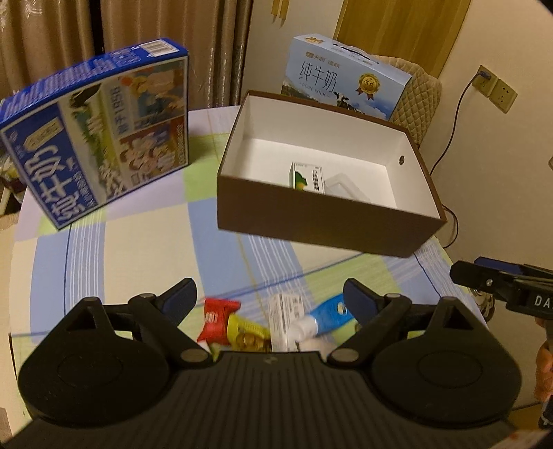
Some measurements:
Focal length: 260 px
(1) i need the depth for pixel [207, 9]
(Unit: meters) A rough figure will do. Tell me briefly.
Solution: Depth: 0.94 meters.
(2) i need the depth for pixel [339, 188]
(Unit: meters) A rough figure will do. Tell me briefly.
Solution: Depth: 0.49 meters.
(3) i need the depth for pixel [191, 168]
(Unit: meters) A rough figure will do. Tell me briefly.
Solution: Depth: 0.46 meters.
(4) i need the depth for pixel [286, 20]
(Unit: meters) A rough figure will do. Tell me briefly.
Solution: Depth: 0.74 meters.
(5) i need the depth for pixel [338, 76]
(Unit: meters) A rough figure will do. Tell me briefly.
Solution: Depth: 0.49 meters.
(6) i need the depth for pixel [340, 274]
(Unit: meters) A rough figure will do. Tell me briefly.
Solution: Depth: 0.39 meters.
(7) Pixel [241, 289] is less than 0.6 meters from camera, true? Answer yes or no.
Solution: yes
